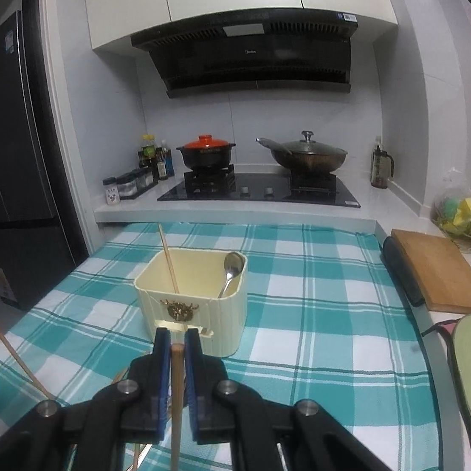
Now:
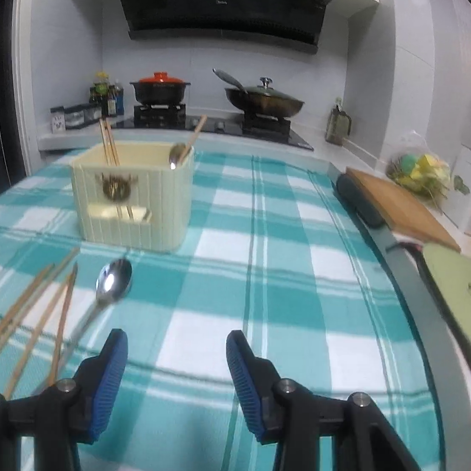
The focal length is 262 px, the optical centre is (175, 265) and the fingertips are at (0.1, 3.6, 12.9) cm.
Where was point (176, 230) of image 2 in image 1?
[234, 335]
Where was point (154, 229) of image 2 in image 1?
[214, 341]
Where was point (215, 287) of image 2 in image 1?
[265, 391]
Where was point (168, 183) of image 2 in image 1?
[225, 305]
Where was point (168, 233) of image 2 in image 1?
[227, 341]
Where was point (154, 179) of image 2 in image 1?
[213, 306]
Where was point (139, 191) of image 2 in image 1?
[200, 314]
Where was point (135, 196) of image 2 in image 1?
[197, 318]
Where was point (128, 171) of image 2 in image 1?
[190, 300]
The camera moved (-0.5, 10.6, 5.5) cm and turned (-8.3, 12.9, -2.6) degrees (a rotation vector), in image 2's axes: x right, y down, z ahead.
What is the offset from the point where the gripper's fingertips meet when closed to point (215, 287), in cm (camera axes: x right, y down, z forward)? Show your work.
Same point in image 1: (265, 391)
Lens distortion: too large to triangulate
Depth ≈ 31.1 cm
Right of the camera = (x − centre x) × depth / focal length = (215 − 175) × 31.1 / 262 = 4.7 cm
Down from the camera = (y − centre y) × depth / focal length = (287 − 265) × 31.1 / 262 = 2.6 cm
Offset = (right, down, depth) − fingertips = (4.7, 2.6, 31.1) − (0.1, 3.6, 12.9) = (4.6, -1.0, 18.2) cm
Would the fingertips close on that exact spot? no
